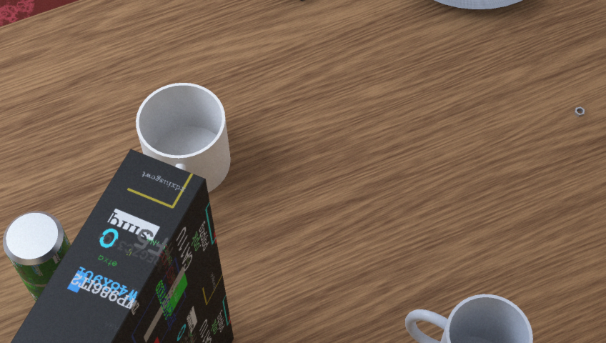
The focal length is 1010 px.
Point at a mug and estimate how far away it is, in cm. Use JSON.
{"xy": [186, 131], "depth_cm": 108.9}
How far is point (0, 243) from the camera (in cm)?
102.8
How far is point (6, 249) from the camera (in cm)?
87.9
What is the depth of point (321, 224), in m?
1.038
